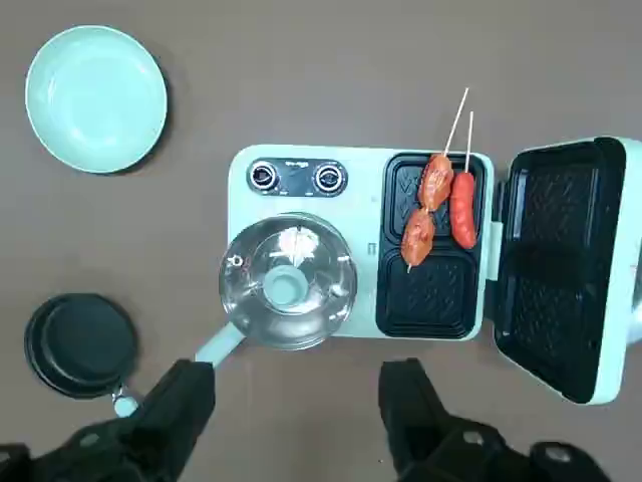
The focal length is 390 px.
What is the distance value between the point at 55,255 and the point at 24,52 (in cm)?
29.1

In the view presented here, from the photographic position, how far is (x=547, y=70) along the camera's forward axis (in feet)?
1.768

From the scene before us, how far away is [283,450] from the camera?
611 millimetres

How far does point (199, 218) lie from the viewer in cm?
57.2

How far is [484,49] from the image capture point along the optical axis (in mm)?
537

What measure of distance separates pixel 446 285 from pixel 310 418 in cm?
29.6

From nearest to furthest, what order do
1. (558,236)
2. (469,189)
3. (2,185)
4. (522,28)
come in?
1. (558,236)
2. (469,189)
3. (522,28)
4. (2,185)

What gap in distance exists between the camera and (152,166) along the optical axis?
56.4 centimetres

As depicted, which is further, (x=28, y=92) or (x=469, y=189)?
(x=28, y=92)

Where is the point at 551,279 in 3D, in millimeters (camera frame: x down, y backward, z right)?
(36, -407, 240)

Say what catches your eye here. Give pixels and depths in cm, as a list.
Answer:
- black-lined lid (562,272): 39.2 cm
- black grill plate (432,291): 52.5 cm

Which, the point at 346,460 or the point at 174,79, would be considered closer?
the point at 174,79

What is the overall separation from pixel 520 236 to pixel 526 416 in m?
0.318

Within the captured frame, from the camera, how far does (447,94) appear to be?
1.789 feet

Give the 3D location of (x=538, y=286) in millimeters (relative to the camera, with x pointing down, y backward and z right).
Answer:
(46, -428, 238)

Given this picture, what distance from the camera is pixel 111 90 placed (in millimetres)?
549

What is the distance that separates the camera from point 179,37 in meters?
0.542

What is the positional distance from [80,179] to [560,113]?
69.9 cm
